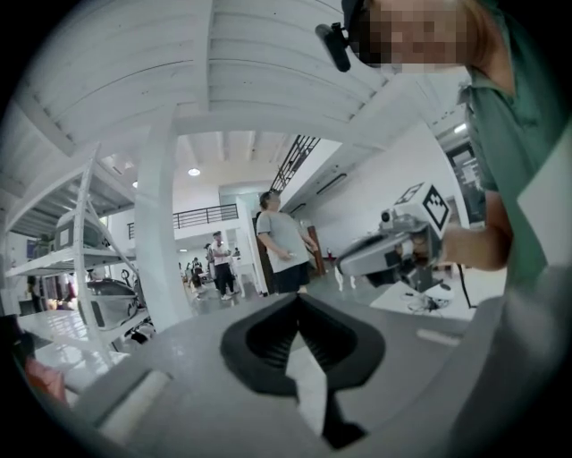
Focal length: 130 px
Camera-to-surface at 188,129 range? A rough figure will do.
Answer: 102 cm.
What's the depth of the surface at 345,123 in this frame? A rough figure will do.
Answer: 174 cm.
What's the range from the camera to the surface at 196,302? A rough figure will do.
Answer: 274 cm.
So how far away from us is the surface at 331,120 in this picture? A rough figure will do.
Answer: 161 cm.
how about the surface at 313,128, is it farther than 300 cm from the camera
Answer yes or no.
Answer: No.
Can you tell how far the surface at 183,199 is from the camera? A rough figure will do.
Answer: 543 cm.
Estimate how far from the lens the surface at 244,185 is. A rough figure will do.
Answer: 678 cm.
